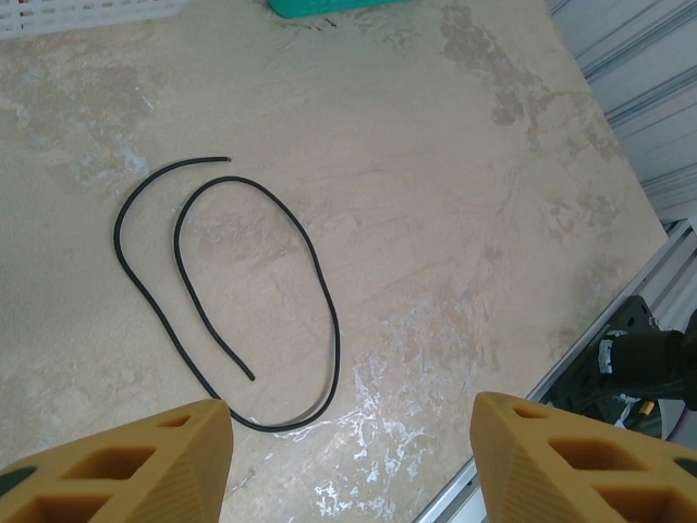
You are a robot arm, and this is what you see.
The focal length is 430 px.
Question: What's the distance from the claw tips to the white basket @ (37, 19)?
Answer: Distance is 27.9 centimetres.

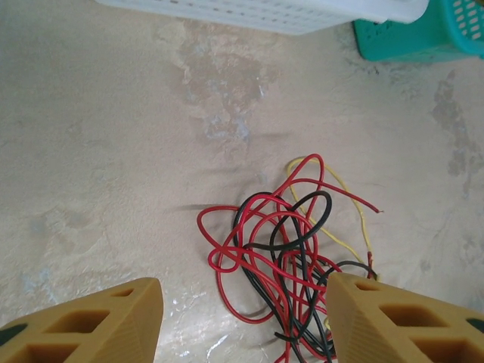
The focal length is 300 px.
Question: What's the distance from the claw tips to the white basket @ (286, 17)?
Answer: Distance is 20.6 centimetres.

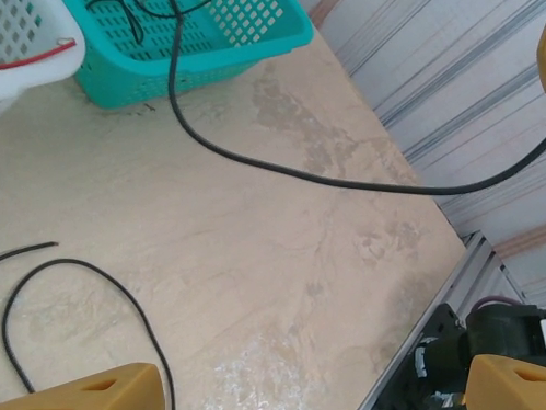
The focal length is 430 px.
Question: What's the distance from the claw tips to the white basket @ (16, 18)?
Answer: Distance is 34.4 centimetres.

